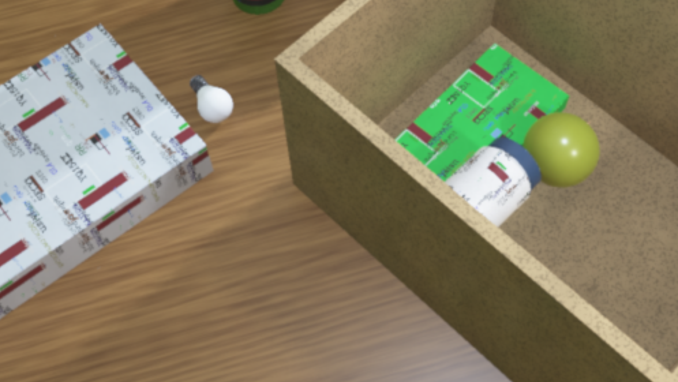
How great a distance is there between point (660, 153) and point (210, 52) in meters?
0.49

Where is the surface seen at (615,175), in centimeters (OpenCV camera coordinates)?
(28.0, -1.6, 97.8)

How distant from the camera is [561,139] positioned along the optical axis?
3.004 feet

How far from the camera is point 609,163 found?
38.78 inches

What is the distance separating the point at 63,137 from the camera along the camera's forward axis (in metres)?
0.96

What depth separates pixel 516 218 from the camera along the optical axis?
0.96 metres

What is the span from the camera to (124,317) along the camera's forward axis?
36.48 inches

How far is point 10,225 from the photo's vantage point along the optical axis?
35.99 inches

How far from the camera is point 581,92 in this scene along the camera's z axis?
40.18 inches

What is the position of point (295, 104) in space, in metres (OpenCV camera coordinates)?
(-0.037, -0.073, 0.826)

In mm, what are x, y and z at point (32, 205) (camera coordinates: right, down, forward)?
(-291, 14, 923)

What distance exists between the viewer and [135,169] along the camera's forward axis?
0.94 m

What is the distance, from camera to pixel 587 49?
37.98 inches

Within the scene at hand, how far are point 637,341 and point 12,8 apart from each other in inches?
29.80
